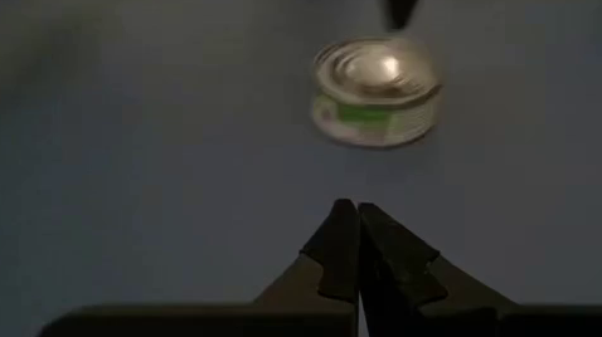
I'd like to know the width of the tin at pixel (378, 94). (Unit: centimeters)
Roughly 7.9 centimeters.

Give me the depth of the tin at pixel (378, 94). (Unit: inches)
Roughly 9.8 inches.

